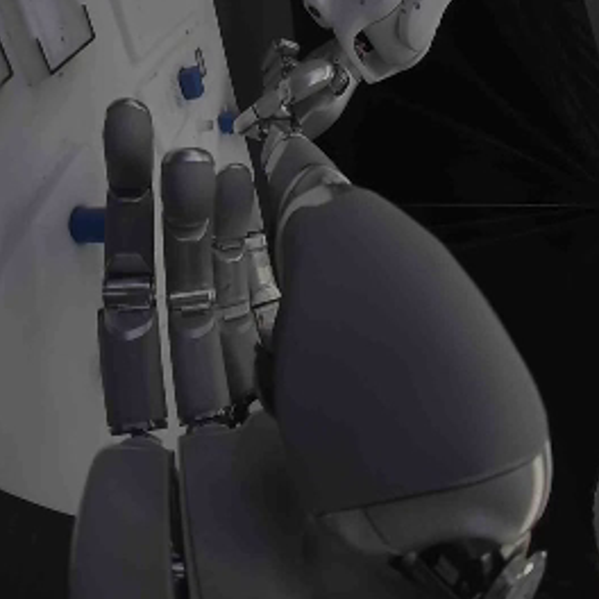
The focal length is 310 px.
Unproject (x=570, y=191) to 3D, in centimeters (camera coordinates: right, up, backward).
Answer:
(92.9, 24.9, -76.2)

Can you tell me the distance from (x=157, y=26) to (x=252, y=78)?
259mm

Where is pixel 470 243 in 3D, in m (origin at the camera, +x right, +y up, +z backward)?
(0.547, 0.126, -0.878)

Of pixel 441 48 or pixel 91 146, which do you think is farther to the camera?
pixel 441 48

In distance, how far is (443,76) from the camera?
0.740m

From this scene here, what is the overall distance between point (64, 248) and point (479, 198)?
40.06 inches

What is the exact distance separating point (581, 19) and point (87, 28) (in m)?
1.422

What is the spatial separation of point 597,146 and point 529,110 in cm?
33.9

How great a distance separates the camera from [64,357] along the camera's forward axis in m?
0.146

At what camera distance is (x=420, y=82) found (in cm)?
76.1

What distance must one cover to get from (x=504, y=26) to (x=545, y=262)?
632 millimetres

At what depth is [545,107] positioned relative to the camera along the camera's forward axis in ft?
2.313

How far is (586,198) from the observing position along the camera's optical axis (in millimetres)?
751

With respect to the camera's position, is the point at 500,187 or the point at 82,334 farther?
the point at 500,187

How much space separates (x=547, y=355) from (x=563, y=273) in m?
0.218

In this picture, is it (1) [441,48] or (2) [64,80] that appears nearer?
(2) [64,80]

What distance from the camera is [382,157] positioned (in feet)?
2.827

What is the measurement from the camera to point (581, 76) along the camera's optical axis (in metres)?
0.656

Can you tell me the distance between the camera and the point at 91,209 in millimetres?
143

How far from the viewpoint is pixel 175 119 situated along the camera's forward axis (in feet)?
0.781

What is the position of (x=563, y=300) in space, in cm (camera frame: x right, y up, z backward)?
(81.0, -4.6, -73.8)
